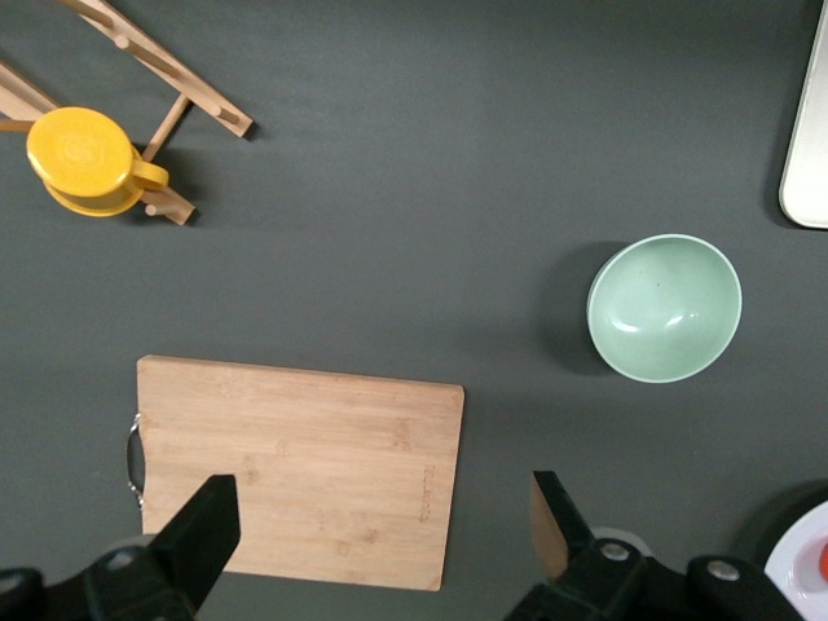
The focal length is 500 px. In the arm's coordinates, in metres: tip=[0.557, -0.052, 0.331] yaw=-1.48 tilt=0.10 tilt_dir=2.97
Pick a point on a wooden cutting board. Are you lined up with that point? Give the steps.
Wooden cutting board: at (340, 459)
Where the gripper would land: (416, 315)
Gap right in the image ≈ -0.081 m
Gap up in the image ≈ -0.149 m
Image right, in the arm's axes = (cos(yaw), sin(yaw)) = (cos(-1.48), sin(-1.48)) = (0.091, -0.996)
Image up, in the arm's axes = (-sin(yaw), cos(yaw)) = (0.996, 0.091)
Move = gap right · image right + gap up · image up = -0.081 · (0.091, -0.996) + (-0.149) · (0.996, 0.091) = (-0.156, 0.067) m
New position = tip + move = (0.557, -0.052) + (-0.156, 0.067) = (0.401, 0.015) m
Distance to move = √((-0.156)² + 0.067²) = 0.170 m
Lined up (within 0.02 m)? 0.170 ≥ 0.02, so no
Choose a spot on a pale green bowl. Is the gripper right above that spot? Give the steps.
Pale green bowl: at (665, 298)
Where the gripper would land: (416, 315)
Gap right in the image ≈ 0.240 m
Gap up in the image ≈ 0.016 m
Image right, in the arm's axes = (cos(yaw), sin(yaw)) = (cos(-1.48), sin(-1.48)) = (0.091, -0.996)
Image up, in the arm's axes = (-sin(yaw), cos(yaw)) = (0.996, 0.091)
Move = gap right · image right + gap up · image up = 0.240 · (0.091, -0.996) + 0.016 · (0.996, 0.091) = (0.038, -0.238) m
New position = tip + move = (0.557, -0.052) + (0.038, -0.238) = (0.595, -0.290) m
Distance to move = √(0.038² + (-0.238)²) = 0.241 m
Lined up (within 0.02 m)? 0.241 ≥ 0.02, so no
